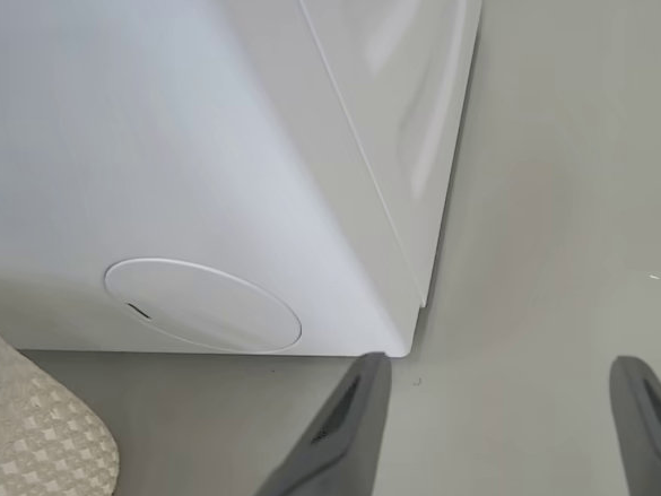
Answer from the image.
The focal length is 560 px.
please estimate depth for the spot at pixel (289, 357)
Tell me briefly.
Along the camera's viewing axis, the spot at pixel (289, 357) is 37 cm out.

please estimate depth for the spot at pixel (431, 124)
Tell me briefly.
Along the camera's viewing axis, the spot at pixel (431, 124) is 37 cm out.

please estimate depth for the spot at pixel (15, 50)
Tell me briefly.
Along the camera's viewing axis, the spot at pixel (15, 50) is 20 cm out.

please estimate depth for the spot at pixel (470, 6)
Tell me briefly.
Along the camera's viewing axis, the spot at pixel (470, 6) is 49 cm out.

please estimate depth for the spot at pixel (153, 170)
Tell me briefly.
Along the camera's viewing axis, the spot at pixel (153, 170) is 23 cm out.

please estimate depth for the spot at pixel (37, 279)
Tell me briefly.
Along the camera's viewing axis, the spot at pixel (37, 279) is 34 cm out.

